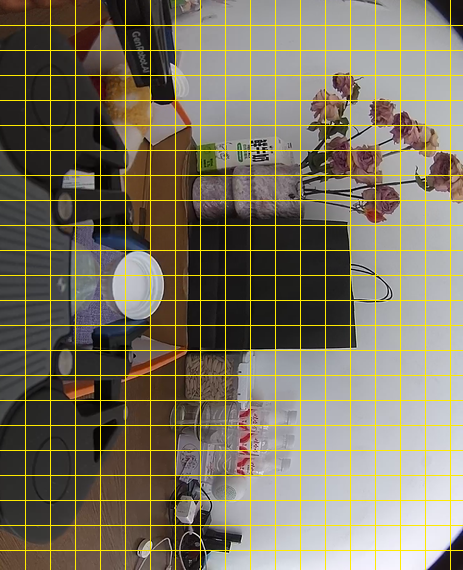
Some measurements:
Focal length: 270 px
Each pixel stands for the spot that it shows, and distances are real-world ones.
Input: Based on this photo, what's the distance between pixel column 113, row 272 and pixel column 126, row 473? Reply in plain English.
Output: Approximately 32.5 centimeters.
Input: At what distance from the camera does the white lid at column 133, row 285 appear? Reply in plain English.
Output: Depth: 12.9 centimeters.
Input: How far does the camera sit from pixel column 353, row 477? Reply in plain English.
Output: Looks like 44.9 centimeters.
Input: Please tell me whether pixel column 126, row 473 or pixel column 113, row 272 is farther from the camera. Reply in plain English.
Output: I'd go with pixel column 126, row 473.
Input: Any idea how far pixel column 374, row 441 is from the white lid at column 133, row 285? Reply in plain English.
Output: They're about 66.3 centimeters apart.
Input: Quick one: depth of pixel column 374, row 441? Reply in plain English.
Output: The depth is 45.5 centimeters.
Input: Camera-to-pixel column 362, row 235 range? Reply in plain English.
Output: The depth is 54.7 centimeters.
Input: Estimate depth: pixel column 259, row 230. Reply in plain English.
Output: It's about 51.2 centimeters away.
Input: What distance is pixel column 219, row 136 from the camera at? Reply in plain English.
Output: Looks like 71.3 centimeters.
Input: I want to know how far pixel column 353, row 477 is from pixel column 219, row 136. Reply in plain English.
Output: I'd say 101.7 centimeters.
